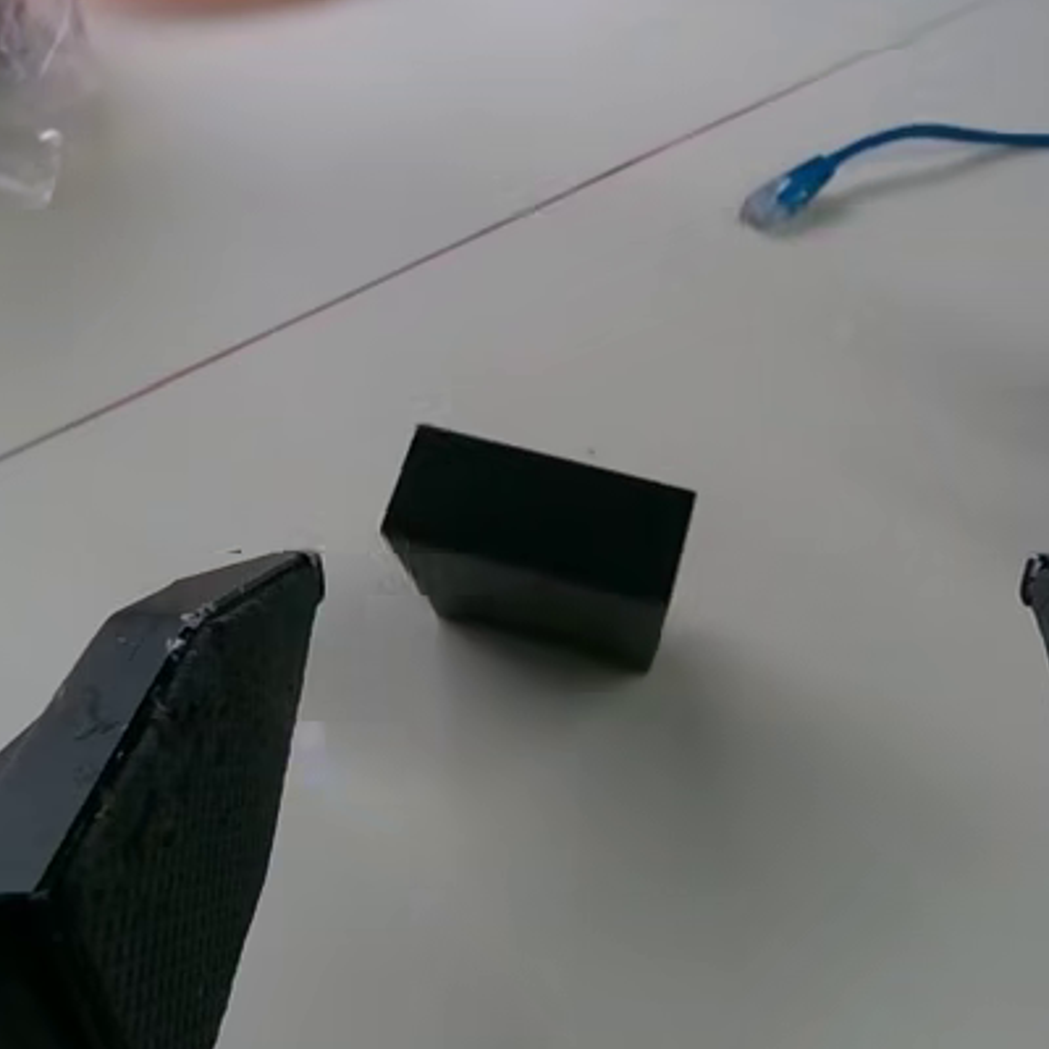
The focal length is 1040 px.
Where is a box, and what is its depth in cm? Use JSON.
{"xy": [541, 541], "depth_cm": 13.9}
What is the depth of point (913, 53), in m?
0.401
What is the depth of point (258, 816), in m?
0.081
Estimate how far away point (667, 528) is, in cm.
14.0
